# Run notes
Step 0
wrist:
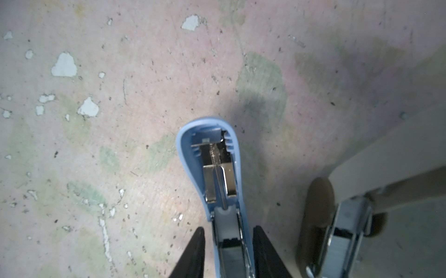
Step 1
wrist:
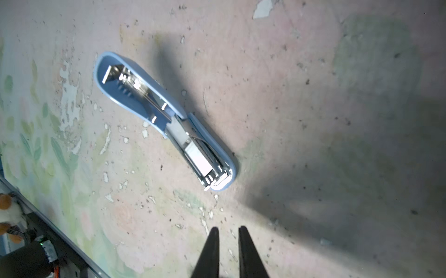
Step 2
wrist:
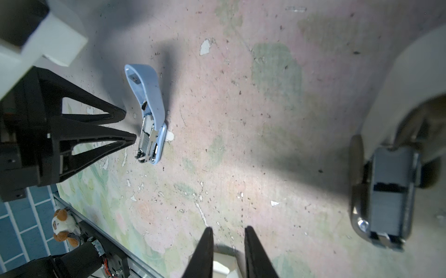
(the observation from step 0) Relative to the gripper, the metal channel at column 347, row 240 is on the right.
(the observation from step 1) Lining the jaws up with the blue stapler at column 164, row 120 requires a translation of 0.04 meters to the left and 0.05 meters up.
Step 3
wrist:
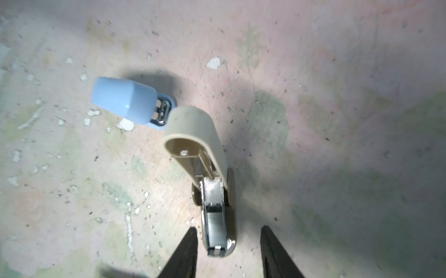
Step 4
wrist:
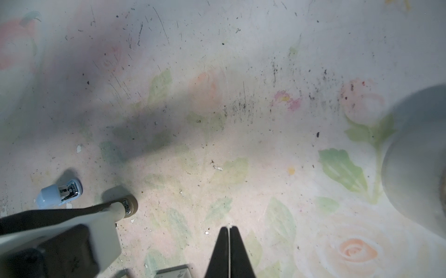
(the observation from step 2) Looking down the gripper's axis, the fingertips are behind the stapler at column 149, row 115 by 0.10 meters.
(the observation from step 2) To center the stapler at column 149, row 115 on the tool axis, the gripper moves 0.08 meters to the left and 0.04 meters up.
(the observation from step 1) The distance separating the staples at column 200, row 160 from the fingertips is 0.05 meters.
